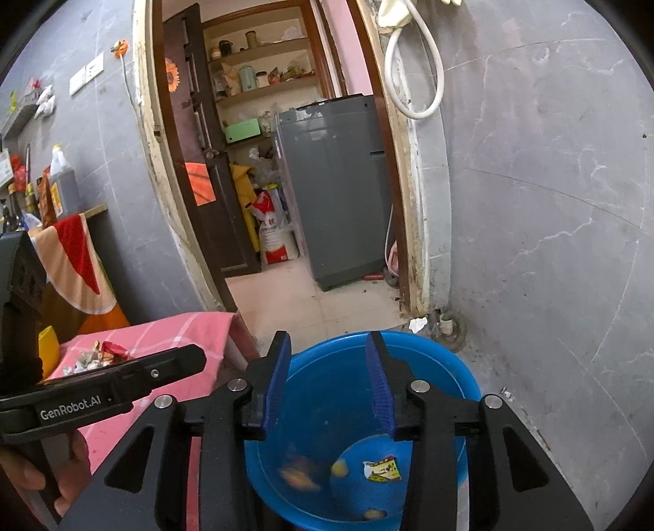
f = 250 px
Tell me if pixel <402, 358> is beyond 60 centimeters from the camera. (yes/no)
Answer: No.
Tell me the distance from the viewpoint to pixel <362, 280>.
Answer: Around 118.6 centimeters.
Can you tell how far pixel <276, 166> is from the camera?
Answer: Around 140.0 centimeters.
